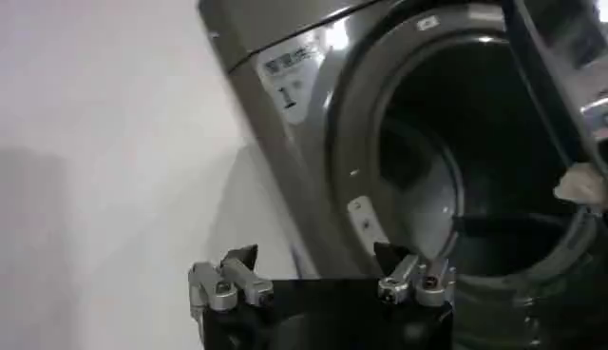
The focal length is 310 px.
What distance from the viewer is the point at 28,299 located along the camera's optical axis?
52.57 inches

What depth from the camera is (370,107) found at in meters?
0.518

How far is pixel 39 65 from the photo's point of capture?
1481 millimetres

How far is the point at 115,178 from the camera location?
4.805 ft

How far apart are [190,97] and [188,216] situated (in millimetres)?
589

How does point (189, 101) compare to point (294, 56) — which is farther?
point (189, 101)

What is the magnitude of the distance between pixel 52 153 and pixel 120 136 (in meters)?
0.300

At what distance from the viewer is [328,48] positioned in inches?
20.37

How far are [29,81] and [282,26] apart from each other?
62.23 inches

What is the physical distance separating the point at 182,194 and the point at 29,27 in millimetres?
1083

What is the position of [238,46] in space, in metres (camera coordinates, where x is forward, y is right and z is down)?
(0.524, -0.106, -0.217)

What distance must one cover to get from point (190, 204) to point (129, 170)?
32.8 cm

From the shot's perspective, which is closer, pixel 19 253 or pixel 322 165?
pixel 322 165

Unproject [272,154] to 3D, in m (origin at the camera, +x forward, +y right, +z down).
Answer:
(0.529, -0.050, -0.035)

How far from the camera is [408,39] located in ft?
1.754

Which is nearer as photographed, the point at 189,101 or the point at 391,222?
the point at 391,222

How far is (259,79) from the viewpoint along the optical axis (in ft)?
1.689

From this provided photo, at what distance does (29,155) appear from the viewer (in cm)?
142.2

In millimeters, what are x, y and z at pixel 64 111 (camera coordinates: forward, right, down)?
(1471, -1126, -301)

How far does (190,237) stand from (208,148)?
0.434m

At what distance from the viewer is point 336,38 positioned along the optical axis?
0.520m
